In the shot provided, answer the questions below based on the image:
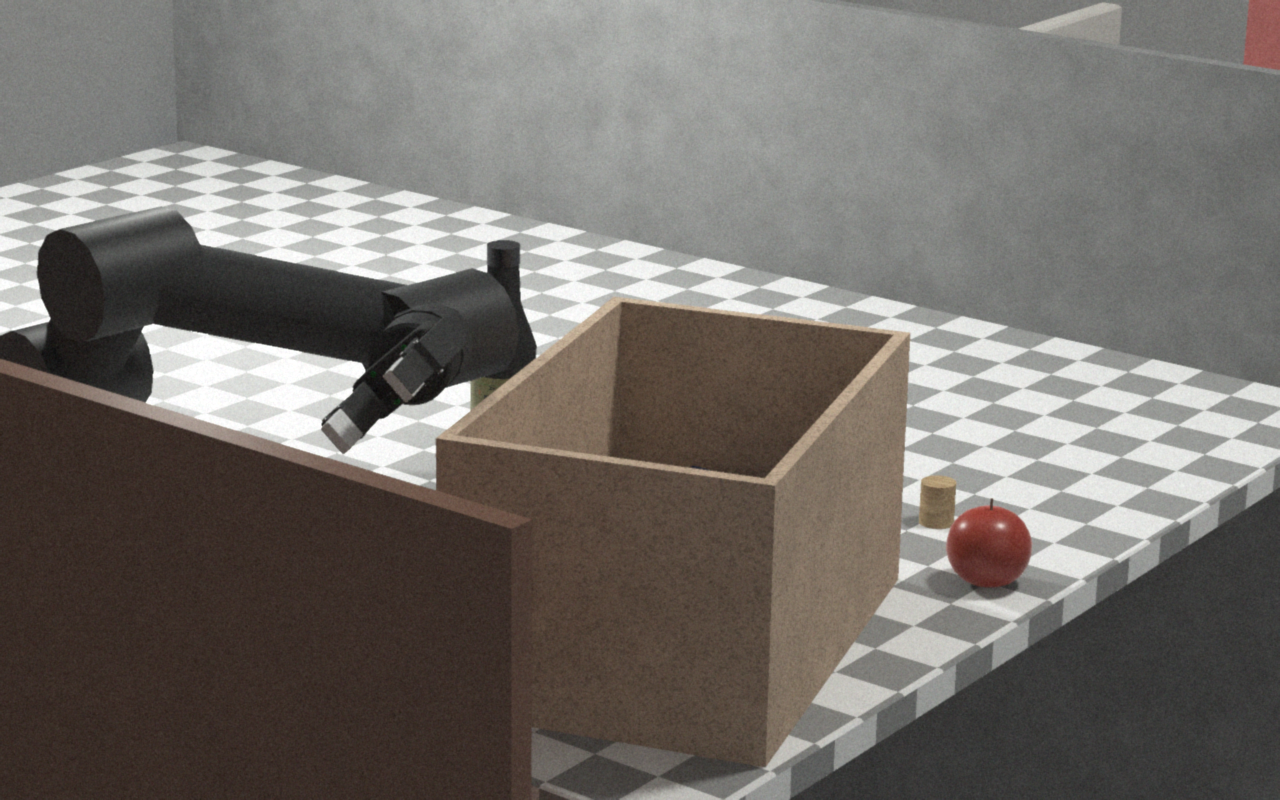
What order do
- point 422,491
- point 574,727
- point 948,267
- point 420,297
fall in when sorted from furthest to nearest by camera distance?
point 948,267 > point 420,297 > point 574,727 > point 422,491

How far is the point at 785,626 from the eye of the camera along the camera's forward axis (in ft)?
6.873

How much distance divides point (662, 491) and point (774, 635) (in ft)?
0.437

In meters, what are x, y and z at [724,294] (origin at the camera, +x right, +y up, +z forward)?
(0.094, 0.118, 3.198)

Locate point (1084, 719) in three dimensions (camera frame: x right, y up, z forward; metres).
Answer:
(0.492, -0.354, 3.174)

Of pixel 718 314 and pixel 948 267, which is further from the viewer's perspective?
pixel 948 267

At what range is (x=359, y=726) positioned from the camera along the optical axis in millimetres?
1873

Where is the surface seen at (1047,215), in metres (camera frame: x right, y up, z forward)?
(0.432, 0.195, 3.038)

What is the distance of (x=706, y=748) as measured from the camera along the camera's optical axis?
2.104 meters

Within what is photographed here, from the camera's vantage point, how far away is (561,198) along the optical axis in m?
3.442

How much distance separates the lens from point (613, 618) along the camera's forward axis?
6.878ft

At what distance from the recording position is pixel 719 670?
2.080 metres

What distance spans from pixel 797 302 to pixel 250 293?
96.3 centimetres

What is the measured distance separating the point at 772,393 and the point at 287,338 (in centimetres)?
40.6

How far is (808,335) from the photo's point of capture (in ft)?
7.800

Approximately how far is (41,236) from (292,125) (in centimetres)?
43.5

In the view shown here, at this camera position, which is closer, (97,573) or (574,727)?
(97,573)

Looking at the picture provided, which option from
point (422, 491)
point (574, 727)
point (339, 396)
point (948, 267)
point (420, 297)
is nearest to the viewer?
point (422, 491)

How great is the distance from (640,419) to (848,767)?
3.479 ft

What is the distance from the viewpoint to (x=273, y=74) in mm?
3683

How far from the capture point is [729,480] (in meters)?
2.030

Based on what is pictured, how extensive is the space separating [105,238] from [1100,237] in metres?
1.152

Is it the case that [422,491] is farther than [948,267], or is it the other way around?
[948,267]
